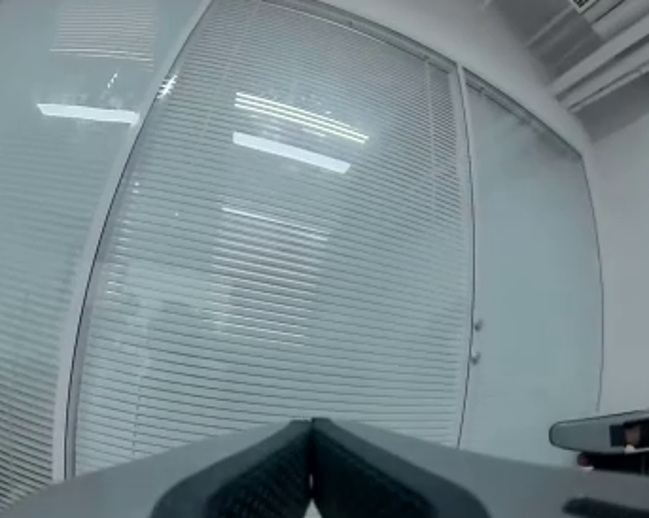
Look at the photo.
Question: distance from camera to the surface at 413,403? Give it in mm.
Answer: 677 millimeters

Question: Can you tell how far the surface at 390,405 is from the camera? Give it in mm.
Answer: 655 millimeters

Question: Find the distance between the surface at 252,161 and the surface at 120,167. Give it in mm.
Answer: 299 millimeters

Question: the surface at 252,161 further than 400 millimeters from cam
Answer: Yes

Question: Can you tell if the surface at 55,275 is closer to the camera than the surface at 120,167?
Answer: Yes

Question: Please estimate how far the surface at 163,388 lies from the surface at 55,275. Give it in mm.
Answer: 328 millimeters

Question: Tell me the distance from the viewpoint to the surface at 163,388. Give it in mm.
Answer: 500 millimeters

